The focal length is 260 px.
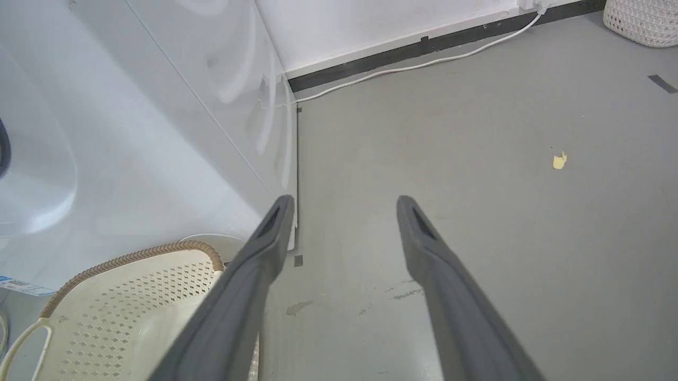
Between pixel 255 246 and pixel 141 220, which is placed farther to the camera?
pixel 141 220

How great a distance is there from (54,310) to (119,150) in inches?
12.63

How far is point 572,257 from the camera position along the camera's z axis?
36.9 cm

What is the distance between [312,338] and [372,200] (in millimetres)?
261

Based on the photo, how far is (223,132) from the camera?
30.3 centimetres

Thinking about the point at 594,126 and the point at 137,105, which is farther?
the point at 594,126

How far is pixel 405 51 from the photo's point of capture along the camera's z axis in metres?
0.717

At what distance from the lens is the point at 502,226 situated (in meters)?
0.421

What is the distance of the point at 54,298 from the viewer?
1.158ft

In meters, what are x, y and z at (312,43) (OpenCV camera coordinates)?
(-0.067, -0.386, 0.687)

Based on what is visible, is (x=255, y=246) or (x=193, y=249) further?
(x=193, y=249)

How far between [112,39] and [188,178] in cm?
14.1

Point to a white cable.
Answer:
(423, 65)

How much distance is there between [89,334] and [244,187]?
0.368m

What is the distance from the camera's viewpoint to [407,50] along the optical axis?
715 millimetres

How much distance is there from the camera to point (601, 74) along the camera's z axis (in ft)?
1.806

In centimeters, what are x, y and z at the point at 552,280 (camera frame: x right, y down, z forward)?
(31.0, 13.5, 36.0)

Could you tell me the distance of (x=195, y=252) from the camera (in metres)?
0.367
